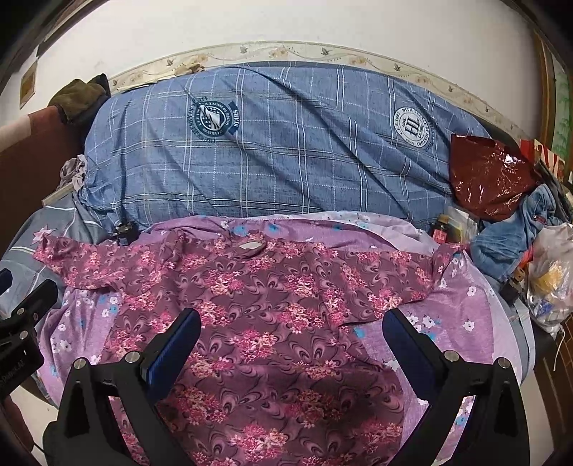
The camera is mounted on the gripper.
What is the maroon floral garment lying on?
The maroon floral garment is lying on a lilac flowered sheet.
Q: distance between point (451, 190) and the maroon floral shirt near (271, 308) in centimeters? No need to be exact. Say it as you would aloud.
Sixty-two centimetres
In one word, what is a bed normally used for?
Sleeping
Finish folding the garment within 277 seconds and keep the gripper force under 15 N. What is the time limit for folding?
The time limit for folding is 277 seconds.
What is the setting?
A cluttered bedroom
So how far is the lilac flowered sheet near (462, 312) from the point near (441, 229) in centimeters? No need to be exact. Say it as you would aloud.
Thirty centimetres
